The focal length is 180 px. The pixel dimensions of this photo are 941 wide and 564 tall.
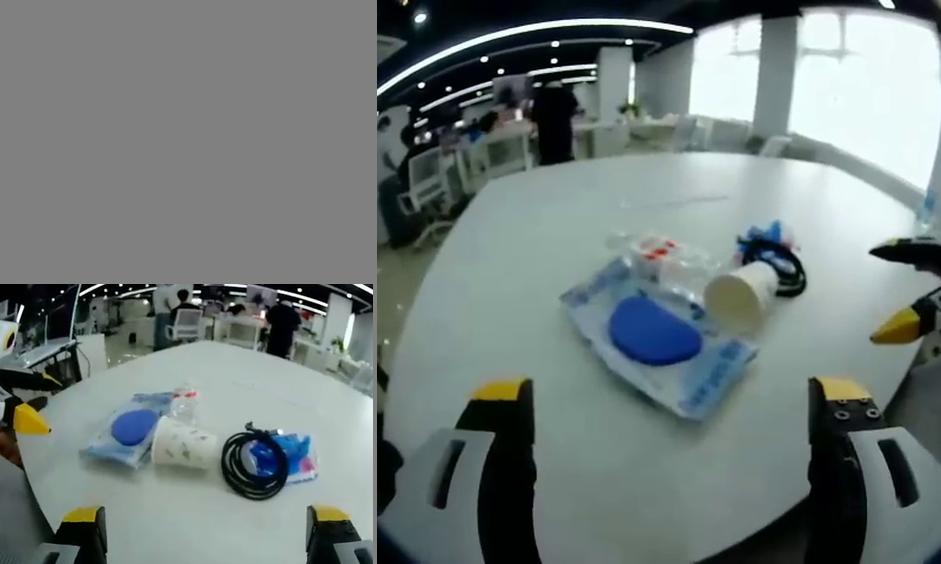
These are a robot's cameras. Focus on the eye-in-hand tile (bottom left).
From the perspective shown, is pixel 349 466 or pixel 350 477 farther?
pixel 349 466

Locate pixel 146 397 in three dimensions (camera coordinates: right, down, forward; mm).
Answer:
(-92, -60, 396)

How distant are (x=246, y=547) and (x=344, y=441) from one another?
36.6cm

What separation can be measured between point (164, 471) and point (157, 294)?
3.849 meters

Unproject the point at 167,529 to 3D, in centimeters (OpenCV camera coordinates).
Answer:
(-2.4, 12.4, 18.0)

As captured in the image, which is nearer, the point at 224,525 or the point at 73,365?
the point at 224,525

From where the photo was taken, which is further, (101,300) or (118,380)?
(101,300)

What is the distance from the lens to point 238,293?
3.971m

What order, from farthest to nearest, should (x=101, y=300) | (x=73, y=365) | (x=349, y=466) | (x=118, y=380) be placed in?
(x=101, y=300) > (x=73, y=365) > (x=118, y=380) > (x=349, y=466)

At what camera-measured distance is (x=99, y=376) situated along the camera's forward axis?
0.568m

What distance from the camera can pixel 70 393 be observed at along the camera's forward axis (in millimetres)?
470

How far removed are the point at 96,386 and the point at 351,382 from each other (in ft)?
10.004

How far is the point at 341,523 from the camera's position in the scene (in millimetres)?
54

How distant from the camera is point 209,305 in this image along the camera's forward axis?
295.2 cm

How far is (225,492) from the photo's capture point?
222 millimetres

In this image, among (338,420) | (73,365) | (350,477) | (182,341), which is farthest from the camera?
(182,341)

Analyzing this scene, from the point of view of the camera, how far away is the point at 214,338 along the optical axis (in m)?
3.380

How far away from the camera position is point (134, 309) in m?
4.022

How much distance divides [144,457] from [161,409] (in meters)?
0.125

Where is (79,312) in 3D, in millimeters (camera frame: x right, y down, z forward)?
(-3061, -3104, 3486)

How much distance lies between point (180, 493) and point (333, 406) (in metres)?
0.576

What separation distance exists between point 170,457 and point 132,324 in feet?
16.504

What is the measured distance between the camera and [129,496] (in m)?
0.215
